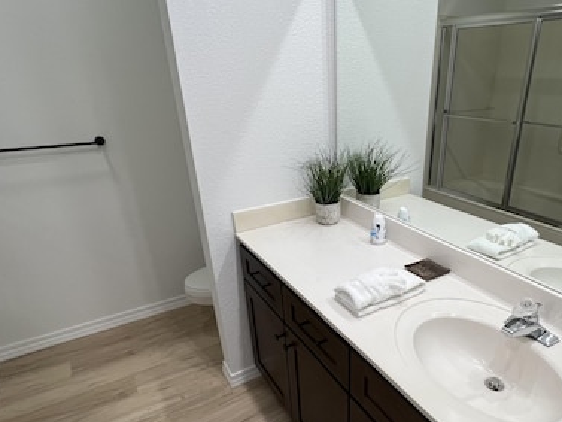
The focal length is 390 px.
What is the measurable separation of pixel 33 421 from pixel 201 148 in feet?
4.85

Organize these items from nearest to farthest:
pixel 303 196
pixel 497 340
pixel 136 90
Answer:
pixel 497 340, pixel 303 196, pixel 136 90

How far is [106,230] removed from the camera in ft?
7.96

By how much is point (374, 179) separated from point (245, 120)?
0.58 metres

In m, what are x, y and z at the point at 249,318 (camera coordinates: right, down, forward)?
(-0.14, 0.52, 1.86)

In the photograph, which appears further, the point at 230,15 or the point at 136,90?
the point at 136,90

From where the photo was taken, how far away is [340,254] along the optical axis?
146cm

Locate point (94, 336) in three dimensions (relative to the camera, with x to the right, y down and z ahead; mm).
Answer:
(-1081, 766, 2485)

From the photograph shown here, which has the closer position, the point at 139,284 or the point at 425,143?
the point at 425,143

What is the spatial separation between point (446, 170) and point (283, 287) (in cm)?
73

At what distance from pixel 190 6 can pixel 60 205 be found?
137 centimetres

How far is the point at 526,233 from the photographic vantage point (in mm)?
1053

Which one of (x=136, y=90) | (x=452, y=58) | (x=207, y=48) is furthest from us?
(x=136, y=90)

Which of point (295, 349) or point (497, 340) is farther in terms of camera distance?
point (295, 349)

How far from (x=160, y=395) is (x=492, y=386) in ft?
5.25

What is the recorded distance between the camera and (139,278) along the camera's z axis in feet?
8.43

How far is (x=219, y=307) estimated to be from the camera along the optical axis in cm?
183

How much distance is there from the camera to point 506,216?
111 cm

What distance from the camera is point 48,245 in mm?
2326

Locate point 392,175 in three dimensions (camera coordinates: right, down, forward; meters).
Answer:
(0.49, -0.15, 1.64)

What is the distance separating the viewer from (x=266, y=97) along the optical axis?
1650mm

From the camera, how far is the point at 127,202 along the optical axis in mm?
2427

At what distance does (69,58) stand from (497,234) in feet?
6.91
